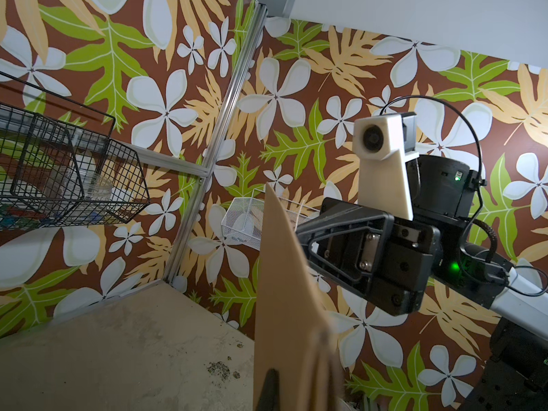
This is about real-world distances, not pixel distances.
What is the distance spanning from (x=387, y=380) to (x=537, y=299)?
1.557ft

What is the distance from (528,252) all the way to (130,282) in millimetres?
1066

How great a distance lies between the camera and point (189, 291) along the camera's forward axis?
847 mm

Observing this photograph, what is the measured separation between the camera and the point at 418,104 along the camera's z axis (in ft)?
1.989

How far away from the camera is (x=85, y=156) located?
44.8 centimetres

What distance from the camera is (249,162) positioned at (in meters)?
0.778

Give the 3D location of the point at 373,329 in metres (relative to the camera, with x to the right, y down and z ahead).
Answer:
(0.282, 0.327, 0.638)

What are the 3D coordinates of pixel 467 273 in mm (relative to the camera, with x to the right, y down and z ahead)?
(213, 69, 244)

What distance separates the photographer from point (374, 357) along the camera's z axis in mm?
638

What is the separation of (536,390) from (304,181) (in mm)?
579

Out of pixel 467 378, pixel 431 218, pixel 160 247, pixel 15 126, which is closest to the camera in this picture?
pixel 431 218

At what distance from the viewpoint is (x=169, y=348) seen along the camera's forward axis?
551mm

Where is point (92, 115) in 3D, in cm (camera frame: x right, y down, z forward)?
(-34.4, -16.1, 45.0)

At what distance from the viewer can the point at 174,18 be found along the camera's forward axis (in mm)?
516

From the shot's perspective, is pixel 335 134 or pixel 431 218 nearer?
pixel 431 218

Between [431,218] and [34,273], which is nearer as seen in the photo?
[431,218]

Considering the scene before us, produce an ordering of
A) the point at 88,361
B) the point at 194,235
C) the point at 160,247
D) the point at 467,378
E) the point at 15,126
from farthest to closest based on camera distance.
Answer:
1. the point at 194,235
2. the point at 160,247
3. the point at 467,378
4. the point at 88,361
5. the point at 15,126

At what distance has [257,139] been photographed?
0.769 metres

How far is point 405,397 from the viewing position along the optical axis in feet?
2.012

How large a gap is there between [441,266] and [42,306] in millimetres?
736

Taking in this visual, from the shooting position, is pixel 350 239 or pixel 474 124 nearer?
pixel 350 239

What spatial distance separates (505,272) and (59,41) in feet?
2.223

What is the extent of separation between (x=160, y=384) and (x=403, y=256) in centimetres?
52.0
